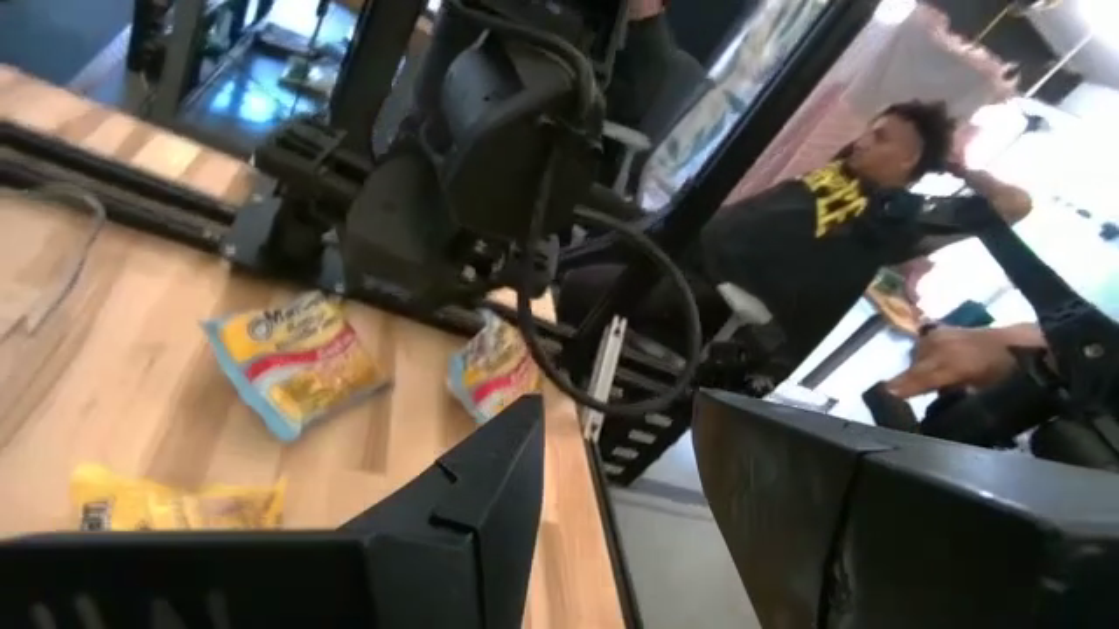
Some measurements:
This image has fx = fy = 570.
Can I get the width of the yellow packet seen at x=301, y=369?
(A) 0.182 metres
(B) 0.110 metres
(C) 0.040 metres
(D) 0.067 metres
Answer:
(B)
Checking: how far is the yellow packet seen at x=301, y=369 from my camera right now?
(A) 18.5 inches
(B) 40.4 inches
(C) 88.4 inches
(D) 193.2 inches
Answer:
(A)
